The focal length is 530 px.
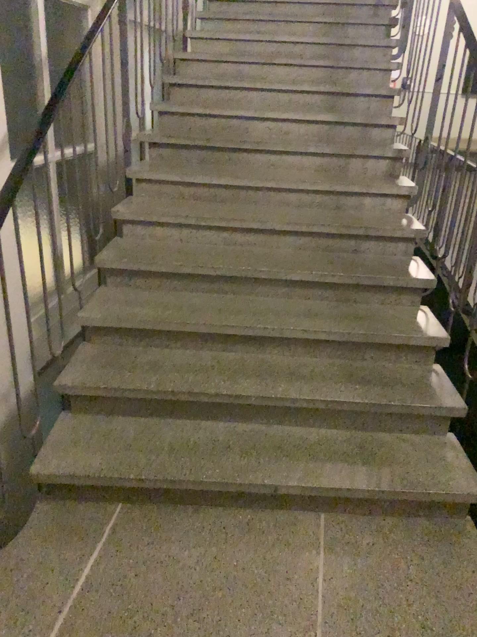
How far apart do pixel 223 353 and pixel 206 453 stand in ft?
1.42

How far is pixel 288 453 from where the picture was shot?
6.57ft

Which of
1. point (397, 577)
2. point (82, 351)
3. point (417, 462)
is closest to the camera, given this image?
point (397, 577)

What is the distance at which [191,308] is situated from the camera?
93.1 inches

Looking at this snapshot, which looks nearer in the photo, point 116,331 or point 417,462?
point 417,462

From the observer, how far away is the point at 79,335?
2398 millimetres

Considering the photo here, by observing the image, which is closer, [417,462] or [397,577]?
[397,577]

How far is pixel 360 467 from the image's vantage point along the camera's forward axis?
1949 millimetres

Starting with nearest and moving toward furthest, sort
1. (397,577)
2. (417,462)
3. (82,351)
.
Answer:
(397,577)
(417,462)
(82,351)

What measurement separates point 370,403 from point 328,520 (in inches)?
19.5

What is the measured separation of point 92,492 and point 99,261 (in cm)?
112

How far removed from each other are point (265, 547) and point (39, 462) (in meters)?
0.85

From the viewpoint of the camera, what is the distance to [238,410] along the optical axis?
2.23 metres

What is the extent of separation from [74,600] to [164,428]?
699 mm

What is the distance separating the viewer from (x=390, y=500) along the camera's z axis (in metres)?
1.92

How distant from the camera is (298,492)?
1.92 metres

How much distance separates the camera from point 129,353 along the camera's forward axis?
89.1 inches

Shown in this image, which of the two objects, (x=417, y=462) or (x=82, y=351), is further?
(x=82, y=351)

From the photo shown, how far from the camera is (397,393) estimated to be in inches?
85.3

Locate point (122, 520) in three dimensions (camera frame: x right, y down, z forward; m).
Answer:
(-0.40, 0.73, 1.85)

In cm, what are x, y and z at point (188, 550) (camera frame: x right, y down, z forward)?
(-16, 78, 174)

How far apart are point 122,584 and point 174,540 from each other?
0.23 m

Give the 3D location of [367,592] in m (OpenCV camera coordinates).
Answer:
(0.40, 0.86, 1.63)
